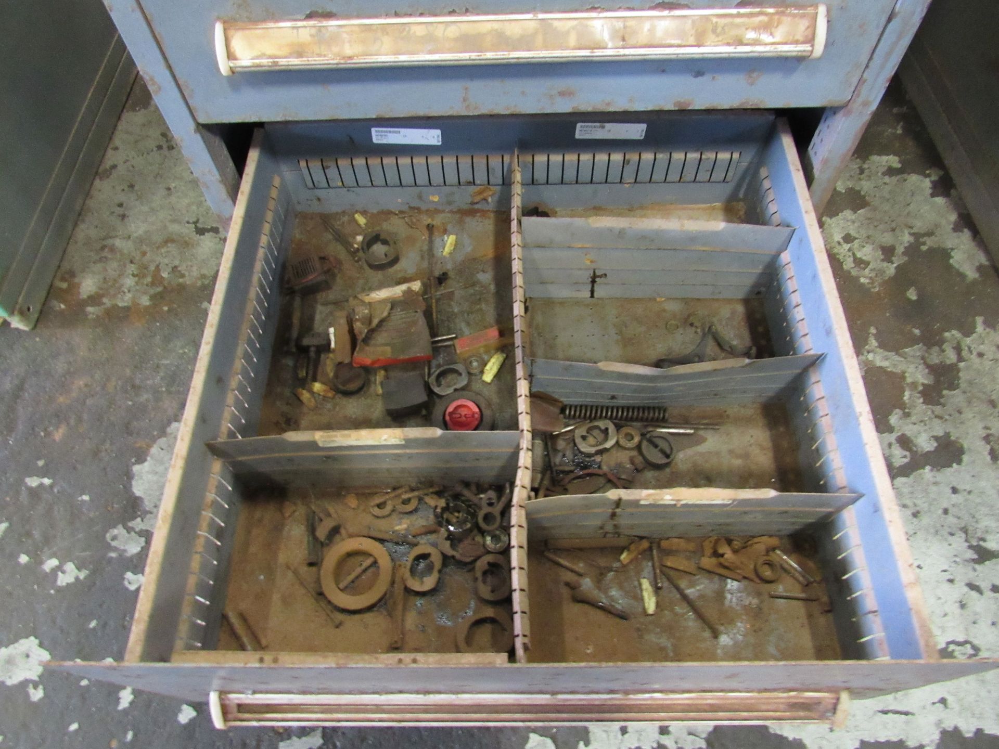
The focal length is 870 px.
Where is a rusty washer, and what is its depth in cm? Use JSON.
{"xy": [342, 555], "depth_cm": 89.8}
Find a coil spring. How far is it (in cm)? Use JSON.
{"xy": [614, 412], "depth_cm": 96.5}
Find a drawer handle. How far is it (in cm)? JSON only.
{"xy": [520, 39], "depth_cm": 81.5}
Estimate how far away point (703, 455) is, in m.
0.96
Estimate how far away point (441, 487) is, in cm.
93.7
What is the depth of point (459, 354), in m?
1.00
